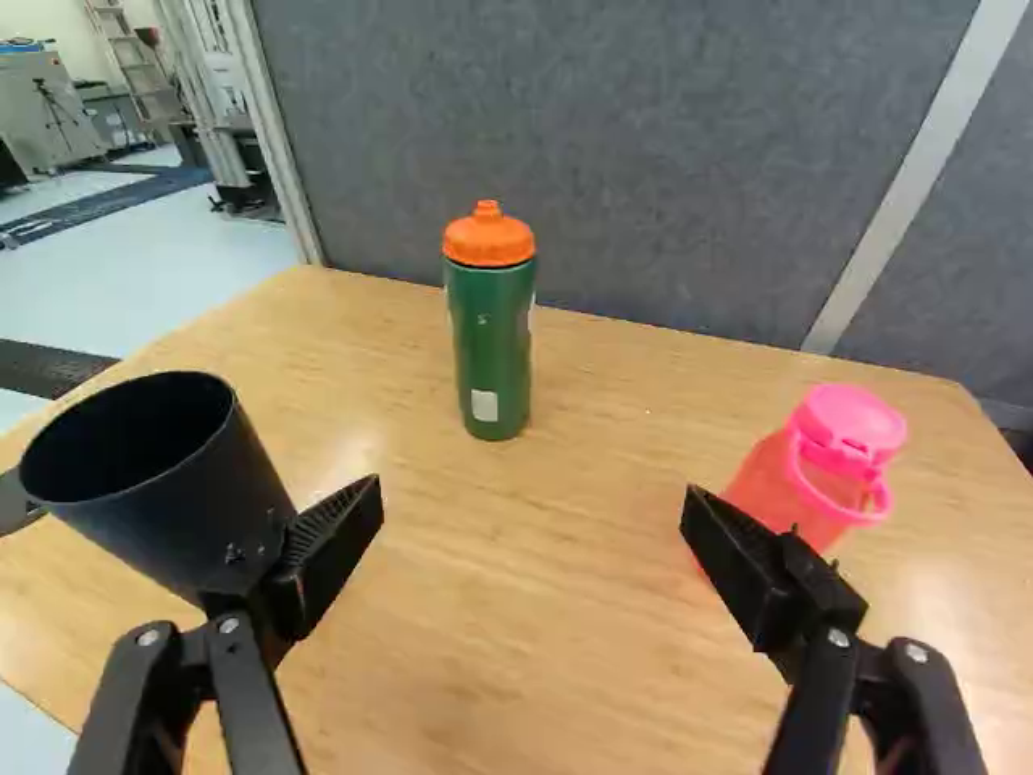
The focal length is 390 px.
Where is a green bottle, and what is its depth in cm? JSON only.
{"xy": [493, 347], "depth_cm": 32.6}
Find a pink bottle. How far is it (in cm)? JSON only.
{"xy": [809, 477], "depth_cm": 20.4}
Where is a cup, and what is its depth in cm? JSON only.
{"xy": [154, 483], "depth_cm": 16.2}
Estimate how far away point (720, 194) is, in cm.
48.5
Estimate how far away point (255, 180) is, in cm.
272.8
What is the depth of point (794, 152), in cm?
43.9
